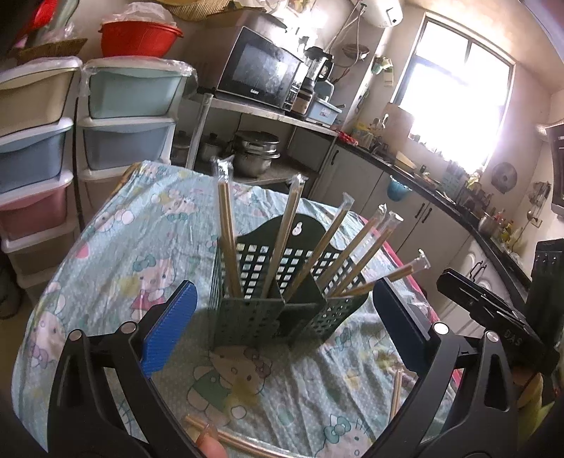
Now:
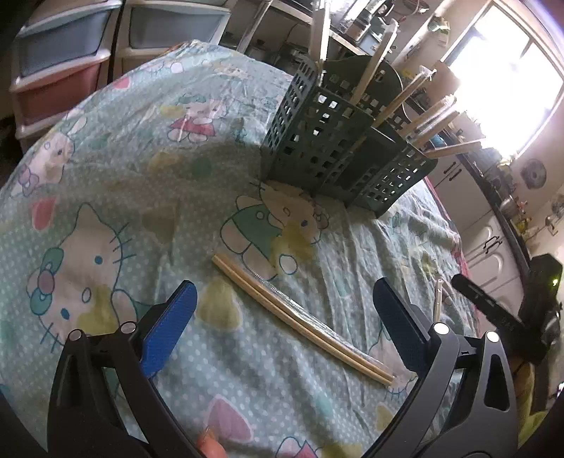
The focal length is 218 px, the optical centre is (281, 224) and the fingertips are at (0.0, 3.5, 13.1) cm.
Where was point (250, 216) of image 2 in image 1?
[205, 382]
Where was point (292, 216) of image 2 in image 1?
[238, 373]
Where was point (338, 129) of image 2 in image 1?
[257, 312]
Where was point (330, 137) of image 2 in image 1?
[252, 319]
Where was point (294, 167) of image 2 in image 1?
[233, 337]
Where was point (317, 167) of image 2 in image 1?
[251, 334]
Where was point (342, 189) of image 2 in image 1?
[281, 337]
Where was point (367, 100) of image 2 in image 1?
[291, 253]
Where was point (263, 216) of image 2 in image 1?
[215, 380]
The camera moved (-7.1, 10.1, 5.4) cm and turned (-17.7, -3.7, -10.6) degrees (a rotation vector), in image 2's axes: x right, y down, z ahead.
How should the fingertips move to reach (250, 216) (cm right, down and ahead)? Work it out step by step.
Same point in image 1: (205, 382)
Lens distortion: too large to triangulate
Estimated depth ≈ 17.8 cm
Right of the camera = (x − centre x) × depth / focal length = (250 − 281) × 17.8 / 218 = -2.5 cm
Down from the camera = (y − centre y) × depth / focal length = (216 − 224) × 17.8 / 218 = -0.7 cm
Offset = (right, down, depth) − fingertips = (-2.5, -0.7, 17.8) − (0.0, 3.5, 13.1) = (-2.5, -4.2, 4.7) cm
Is that point where the fingertips would close? no
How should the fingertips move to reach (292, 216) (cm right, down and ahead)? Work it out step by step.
Same point in image 1: (238, 373)
Lens distortion: too large to triangulate
Estimated depth ≈ 20.0 cm
Right of the camera = (x − centre x) × depth / focal length = (292 − 281) × 20.0 / 218 = 1.0 cm
Down from the camera = (y − centre y) × depth / focal length = (216 − 224) × 20.0 / 218 = -0.7 cm
Offset = (right, down, depth) − fingertips = (1.0, -0.7, 20.0) − (0.0, 3.5, 13.1) = (1.0, -4.2, 6.9) cm
Is that point where the fingertips would close? no
